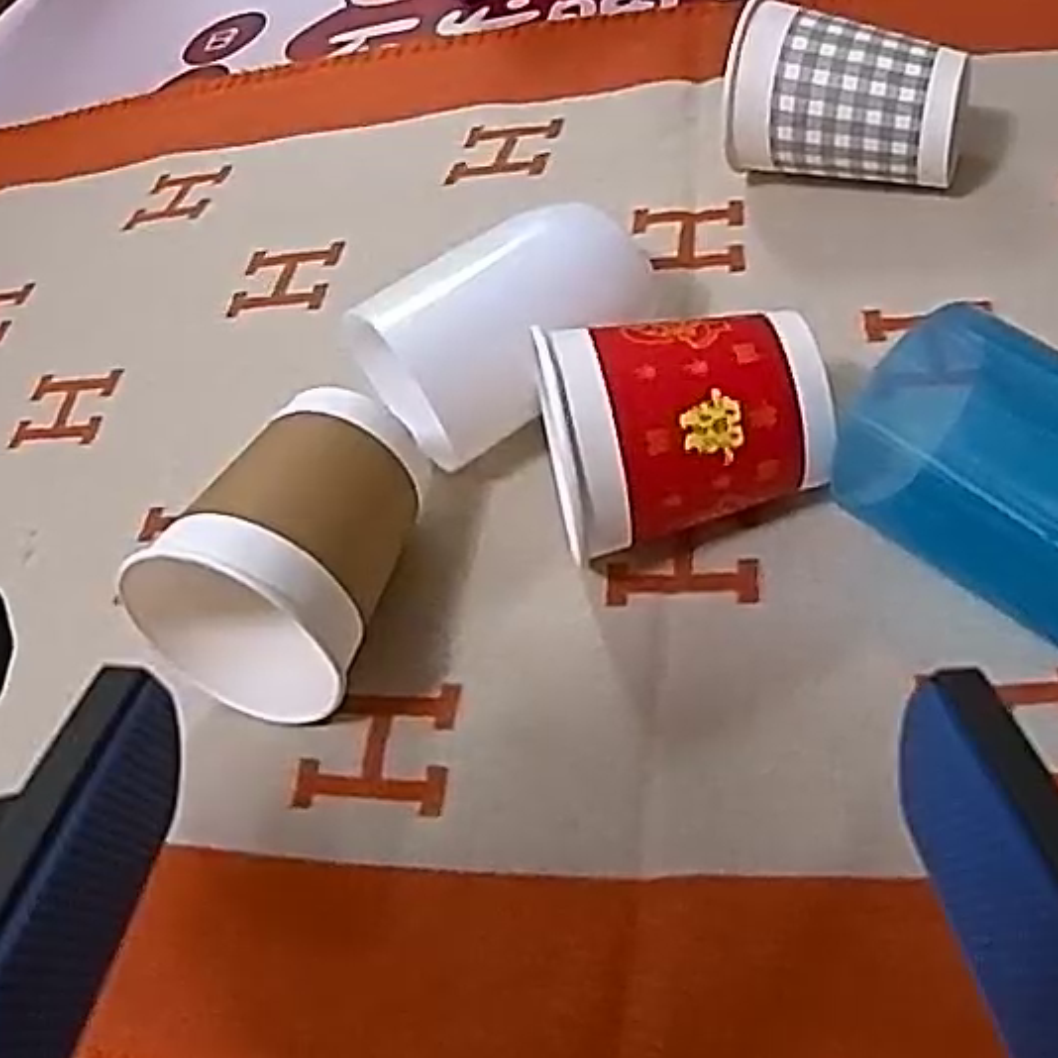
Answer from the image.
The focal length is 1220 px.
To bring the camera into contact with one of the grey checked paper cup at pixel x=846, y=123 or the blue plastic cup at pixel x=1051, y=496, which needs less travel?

the blue plastic cup

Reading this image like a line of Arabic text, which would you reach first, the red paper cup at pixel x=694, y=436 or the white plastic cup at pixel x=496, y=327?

the red paper cup

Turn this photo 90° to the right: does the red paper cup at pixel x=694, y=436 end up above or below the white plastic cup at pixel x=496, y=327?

below

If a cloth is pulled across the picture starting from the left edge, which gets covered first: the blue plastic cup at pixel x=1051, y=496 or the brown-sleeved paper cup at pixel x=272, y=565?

the brown-sleeved paper cup

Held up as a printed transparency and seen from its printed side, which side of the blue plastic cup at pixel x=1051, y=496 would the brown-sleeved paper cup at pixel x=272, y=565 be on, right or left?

left

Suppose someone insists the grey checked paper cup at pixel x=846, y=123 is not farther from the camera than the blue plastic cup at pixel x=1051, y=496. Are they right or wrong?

wrong

